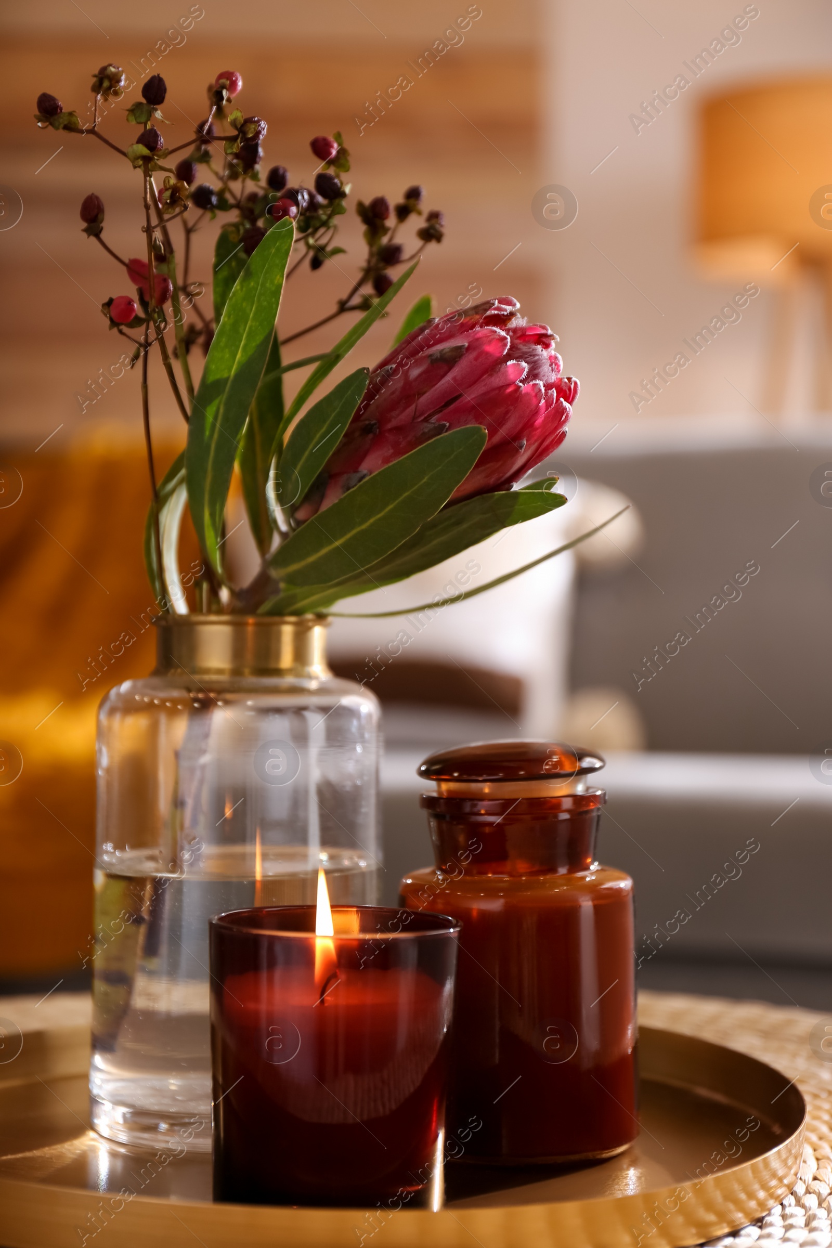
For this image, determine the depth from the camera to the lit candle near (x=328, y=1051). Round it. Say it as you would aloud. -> Sixty-three centimetres.
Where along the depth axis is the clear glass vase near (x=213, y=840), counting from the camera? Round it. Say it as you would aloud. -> Seventy-four centimetres.
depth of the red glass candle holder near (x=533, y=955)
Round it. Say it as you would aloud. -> Sixty-nine centimetres.
